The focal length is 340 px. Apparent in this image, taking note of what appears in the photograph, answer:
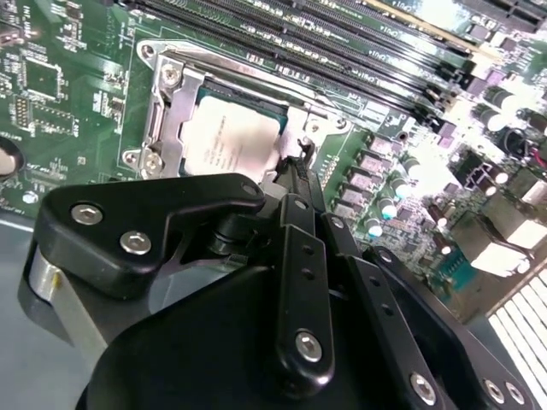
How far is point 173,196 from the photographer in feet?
0.306

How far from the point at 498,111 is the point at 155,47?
16.0cm

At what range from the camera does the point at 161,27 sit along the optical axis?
144mm

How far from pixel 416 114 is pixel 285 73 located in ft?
0.210

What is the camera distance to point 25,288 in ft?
0.265

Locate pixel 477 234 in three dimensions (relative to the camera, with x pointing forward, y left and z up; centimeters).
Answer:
(18.2, -11.1, -1.8)

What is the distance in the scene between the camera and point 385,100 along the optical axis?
15.8 centimetres

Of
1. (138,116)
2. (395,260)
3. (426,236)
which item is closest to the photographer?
(395,260)

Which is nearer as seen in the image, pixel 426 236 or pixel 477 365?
pixel 477 365

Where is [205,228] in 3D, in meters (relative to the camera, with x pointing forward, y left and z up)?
(0.111, 0.022, -0.009)

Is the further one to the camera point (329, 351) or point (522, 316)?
point (522, 316)

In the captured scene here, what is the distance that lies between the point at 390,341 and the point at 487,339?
152mm

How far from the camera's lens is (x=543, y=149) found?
165mm

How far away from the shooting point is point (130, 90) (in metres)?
0.160

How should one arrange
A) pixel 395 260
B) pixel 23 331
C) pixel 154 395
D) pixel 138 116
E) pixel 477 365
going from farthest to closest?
pixel 23 331 > pixel 138 116 > pixel 395 260 > pixel 477 365 > pixel 154 395

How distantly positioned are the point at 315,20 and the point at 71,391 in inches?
13.57

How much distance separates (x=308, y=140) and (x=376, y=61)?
0.047 meters

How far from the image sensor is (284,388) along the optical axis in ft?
0.203

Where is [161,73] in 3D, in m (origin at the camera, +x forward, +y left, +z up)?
(0.151, 0.050, 0.057)

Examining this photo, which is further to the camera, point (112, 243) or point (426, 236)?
point (426, 236)

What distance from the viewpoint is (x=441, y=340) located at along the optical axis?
0.312 ft

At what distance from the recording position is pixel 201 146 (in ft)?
0.547

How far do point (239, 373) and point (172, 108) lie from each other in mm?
128
